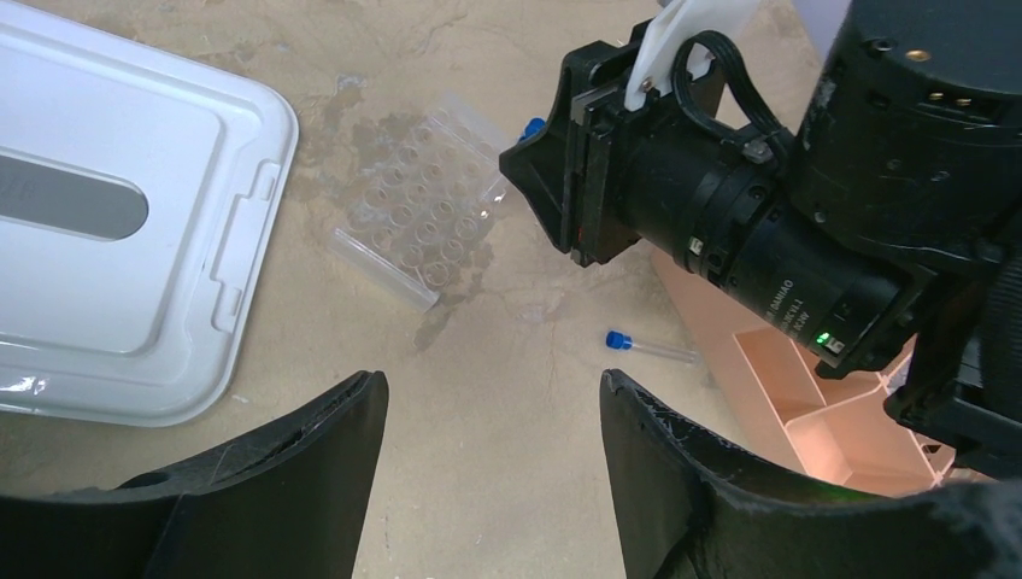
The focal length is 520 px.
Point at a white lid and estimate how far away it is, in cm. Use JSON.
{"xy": [147, 139], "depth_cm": 29.3}
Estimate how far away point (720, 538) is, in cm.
6.3
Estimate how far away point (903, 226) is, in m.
0.134
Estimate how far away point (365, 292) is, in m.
0.336
